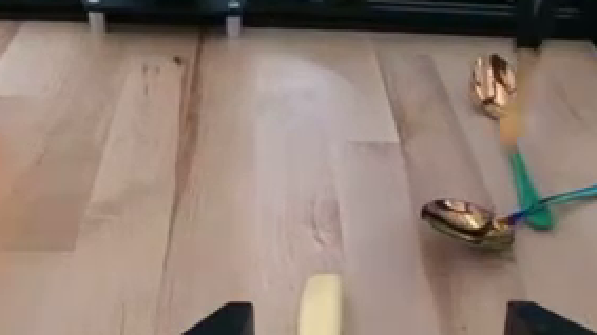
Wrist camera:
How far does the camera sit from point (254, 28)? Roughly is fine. 22 in
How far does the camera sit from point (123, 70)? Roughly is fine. 19 in
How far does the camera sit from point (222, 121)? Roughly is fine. 18 in
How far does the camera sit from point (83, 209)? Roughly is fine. 15 in
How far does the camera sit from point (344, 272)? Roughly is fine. 14 in
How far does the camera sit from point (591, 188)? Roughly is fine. 16 in
